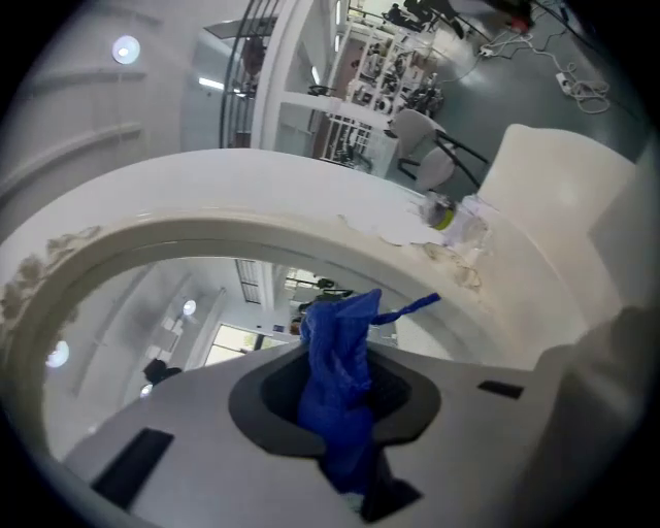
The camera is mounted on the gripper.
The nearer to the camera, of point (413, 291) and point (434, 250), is point (413, 291).
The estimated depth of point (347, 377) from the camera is 71 millimetres.
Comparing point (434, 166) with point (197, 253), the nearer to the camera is point (197, 253).
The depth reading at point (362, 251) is 184 millimetres.
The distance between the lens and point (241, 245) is 192 millimetres.
